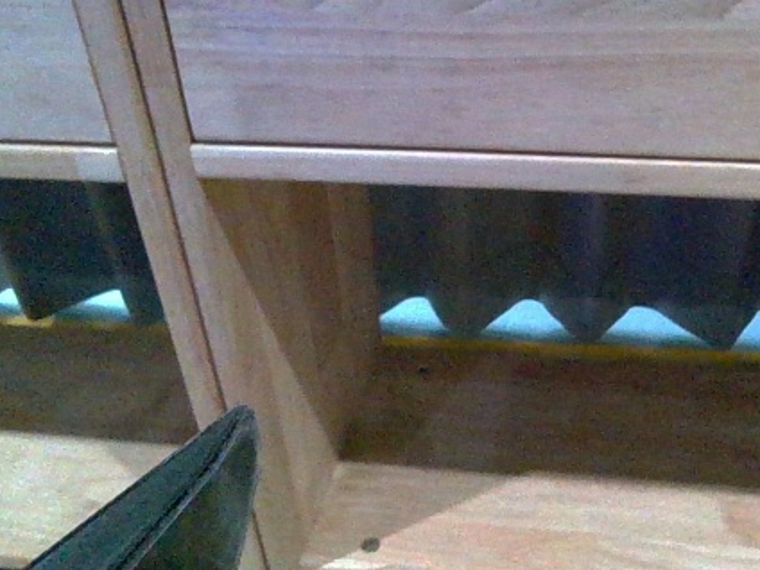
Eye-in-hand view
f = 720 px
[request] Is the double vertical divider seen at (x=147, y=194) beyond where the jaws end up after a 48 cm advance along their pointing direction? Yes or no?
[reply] no
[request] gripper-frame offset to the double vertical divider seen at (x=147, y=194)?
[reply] Go 18.5 cm left, 8.0 cm down and 26.5 cm forward.
